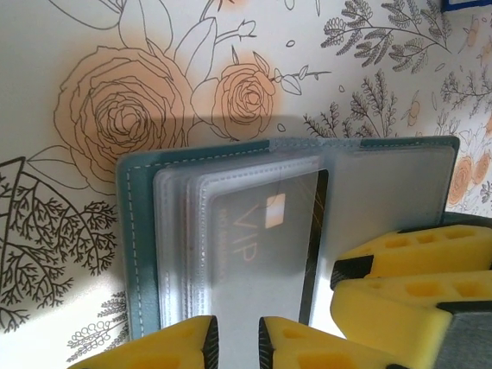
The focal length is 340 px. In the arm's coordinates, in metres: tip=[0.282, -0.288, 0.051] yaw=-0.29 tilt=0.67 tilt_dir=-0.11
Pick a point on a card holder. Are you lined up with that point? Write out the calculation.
Card holder: pixel (135, 259)
Going straight down, the gripper lands at: (206, 303)
Gap right in the image ≈ -0.017 m
Gap up in the image ≈ 0.017 m
Image right, in the arm's axes = (cos(yaw), sin(yaw)) = (cos(-0.29), sin(-0.29)) = (0.958, -0.286)
Image up, in the arm's axes = (-sin(yaw), cos(yaw)) = (0.286, 0.958)
Move = gap right · image right + gap up · image up = -0.017 · (0.958, -0.286) + 0.017 · (0.286, 0.958) = (-0.011, 0.021) m
Target = tip + move = (0.282, -0.288) + (-0.011, 0.021) = (0.271, -0.267) m
Distance to move = √((-0.011)² + 0.021²) = 0.024 m
Lined up (within 0.02 m)? 0.024 ≥ 0.02, so no
